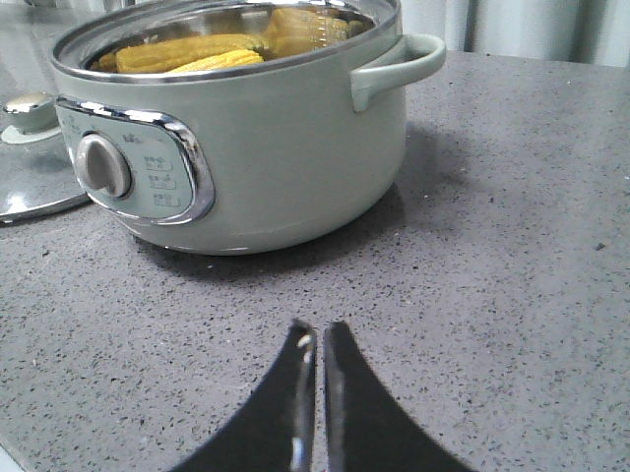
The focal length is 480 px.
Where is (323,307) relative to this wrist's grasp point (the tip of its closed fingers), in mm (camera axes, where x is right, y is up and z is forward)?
(2, -18, 173)

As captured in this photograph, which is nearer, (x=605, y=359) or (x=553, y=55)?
(x=605, y=359)

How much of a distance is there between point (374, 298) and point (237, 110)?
0.14 meters

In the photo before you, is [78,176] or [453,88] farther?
[453,88]

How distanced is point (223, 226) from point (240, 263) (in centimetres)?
4.5

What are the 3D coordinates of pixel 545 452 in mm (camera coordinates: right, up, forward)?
(98, -98, 210)

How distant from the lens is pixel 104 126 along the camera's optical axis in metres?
0.27

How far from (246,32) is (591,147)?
0.32 meters

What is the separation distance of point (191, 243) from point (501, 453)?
8.18 inches

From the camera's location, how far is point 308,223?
1.000 feet

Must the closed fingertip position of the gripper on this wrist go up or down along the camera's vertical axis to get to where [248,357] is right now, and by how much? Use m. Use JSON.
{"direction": "down", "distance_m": 0.041}

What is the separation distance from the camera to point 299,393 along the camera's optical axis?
82 millimetres

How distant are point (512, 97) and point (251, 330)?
1.280 feet

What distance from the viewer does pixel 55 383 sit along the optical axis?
0.862 ft

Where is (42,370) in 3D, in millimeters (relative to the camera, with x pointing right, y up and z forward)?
(-154, -81, 271)

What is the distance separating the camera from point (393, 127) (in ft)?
1.06

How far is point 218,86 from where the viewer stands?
0.25m

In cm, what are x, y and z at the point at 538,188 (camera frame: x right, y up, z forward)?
(16.9, 2.9, 37.3)

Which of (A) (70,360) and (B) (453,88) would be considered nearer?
(A) (70,360)

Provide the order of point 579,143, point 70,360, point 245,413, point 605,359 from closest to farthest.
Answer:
point 245,413
point 605,359
point 70,360
point 579,143

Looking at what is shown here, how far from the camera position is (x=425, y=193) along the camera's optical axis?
0.38 metres

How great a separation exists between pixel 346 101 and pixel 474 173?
169mm

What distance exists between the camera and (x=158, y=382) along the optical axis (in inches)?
10.16

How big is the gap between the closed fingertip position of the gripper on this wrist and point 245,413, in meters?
0.04

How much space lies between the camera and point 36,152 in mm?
499

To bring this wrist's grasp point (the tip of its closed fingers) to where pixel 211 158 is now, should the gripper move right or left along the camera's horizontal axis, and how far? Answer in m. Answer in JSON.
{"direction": "left", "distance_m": 0.060}

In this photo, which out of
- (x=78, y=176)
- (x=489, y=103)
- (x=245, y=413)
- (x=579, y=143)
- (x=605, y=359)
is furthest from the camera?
(x=489, y=103)
